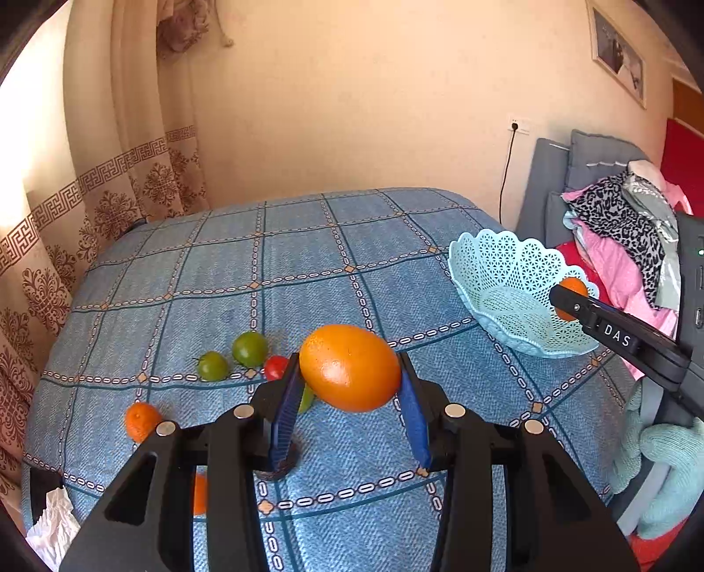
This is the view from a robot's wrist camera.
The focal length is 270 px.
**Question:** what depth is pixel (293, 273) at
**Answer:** around 348mm

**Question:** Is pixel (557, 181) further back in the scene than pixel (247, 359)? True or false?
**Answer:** true

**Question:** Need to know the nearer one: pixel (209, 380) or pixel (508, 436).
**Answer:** pixel (508, 436)

